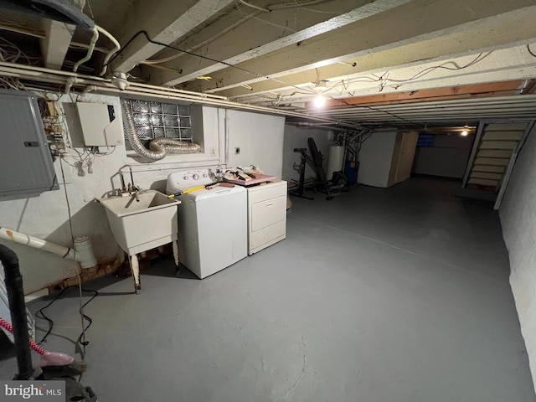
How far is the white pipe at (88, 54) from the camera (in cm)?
106.0
